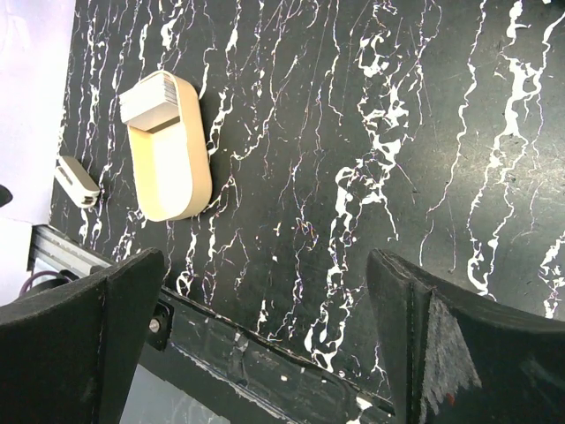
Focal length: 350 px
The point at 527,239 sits twenty-eight centimetres from the camera.
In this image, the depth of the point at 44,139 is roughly sixty-five centimetres.
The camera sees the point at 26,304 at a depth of nine centimetres.
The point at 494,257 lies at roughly twenty-nine centimetres from the camera.
